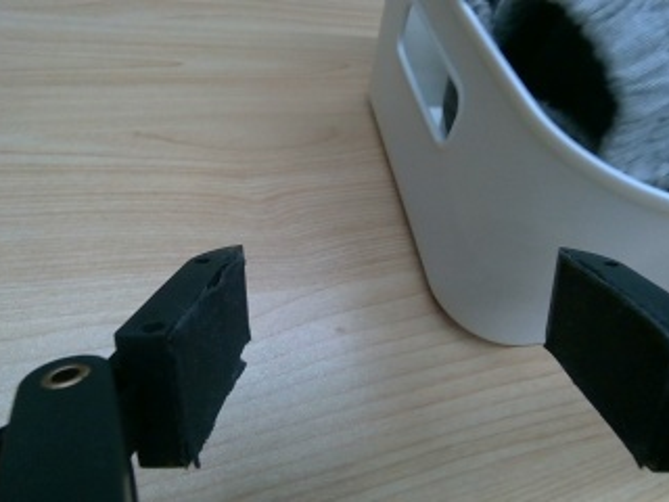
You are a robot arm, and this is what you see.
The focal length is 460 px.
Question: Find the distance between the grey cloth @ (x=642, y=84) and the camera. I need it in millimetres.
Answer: 112

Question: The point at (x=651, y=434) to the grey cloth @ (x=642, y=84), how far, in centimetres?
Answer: 8.9

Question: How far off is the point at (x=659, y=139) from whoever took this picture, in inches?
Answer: 4.9

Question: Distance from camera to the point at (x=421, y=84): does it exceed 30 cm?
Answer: no

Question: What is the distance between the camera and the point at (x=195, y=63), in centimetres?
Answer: 25.6

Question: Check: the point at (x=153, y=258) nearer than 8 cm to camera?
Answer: no

